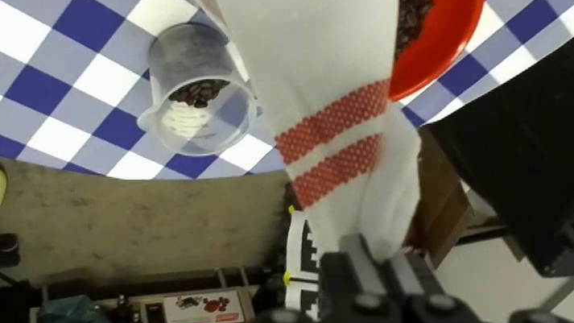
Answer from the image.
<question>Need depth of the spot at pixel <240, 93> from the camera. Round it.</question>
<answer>0.50 meters</answer>
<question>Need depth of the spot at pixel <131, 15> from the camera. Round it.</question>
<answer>0.48 meters</answer>
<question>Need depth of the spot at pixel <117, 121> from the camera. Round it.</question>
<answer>0.55 meters</answer>
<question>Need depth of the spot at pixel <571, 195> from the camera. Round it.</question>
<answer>1.15 meters</answer>
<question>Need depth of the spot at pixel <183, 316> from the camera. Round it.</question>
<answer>1.70 meters</answer>
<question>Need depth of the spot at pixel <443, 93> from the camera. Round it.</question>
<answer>0.66 meters</answer>
